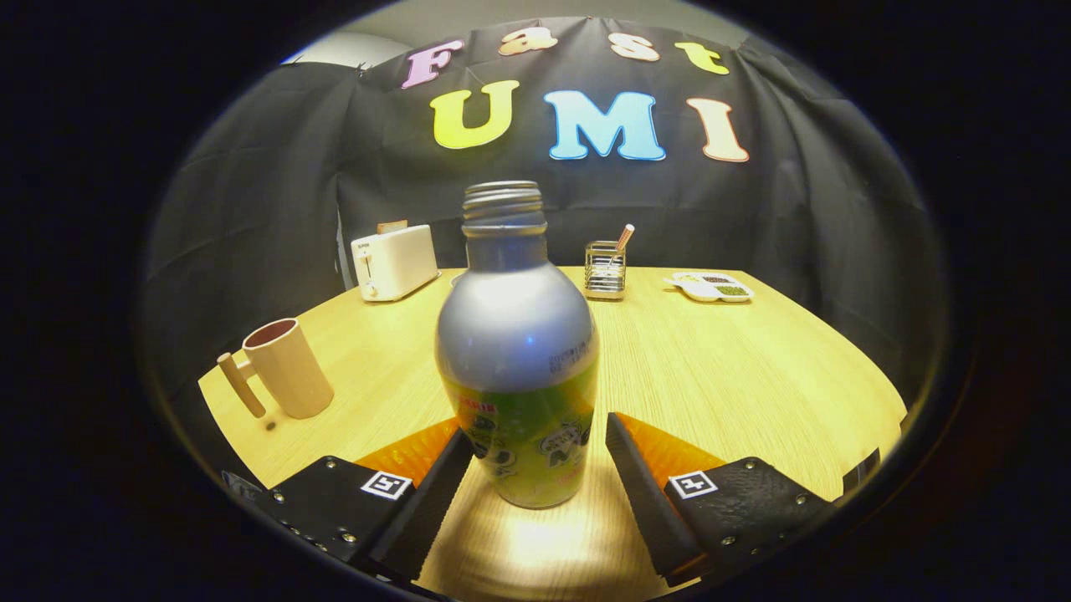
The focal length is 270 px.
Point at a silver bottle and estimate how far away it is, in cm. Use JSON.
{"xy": [519, 334], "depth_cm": 8.0}
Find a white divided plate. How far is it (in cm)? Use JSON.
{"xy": [712, 286], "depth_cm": 46.2}
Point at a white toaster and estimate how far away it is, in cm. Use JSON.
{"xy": [394, 261], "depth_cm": 52.5}
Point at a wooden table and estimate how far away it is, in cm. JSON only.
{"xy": [737, 375], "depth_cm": 22.9}
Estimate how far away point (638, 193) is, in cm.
66.2
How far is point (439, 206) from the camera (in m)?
0.81
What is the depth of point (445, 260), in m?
0.88
